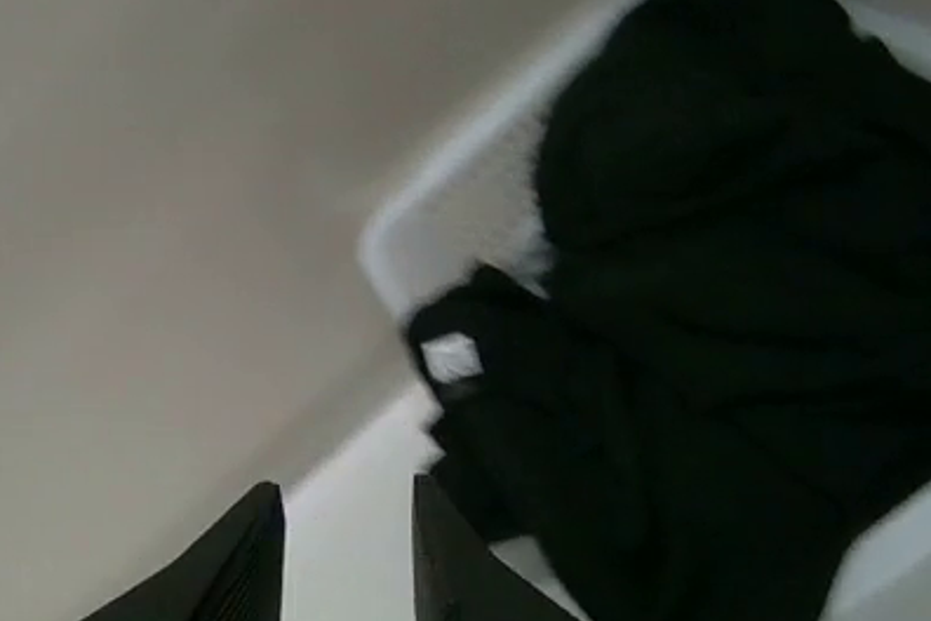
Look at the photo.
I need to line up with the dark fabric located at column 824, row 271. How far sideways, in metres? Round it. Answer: 0.21 m right.
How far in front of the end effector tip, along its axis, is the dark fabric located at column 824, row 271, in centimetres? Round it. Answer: Roughly 22 cm ahead of the tips.
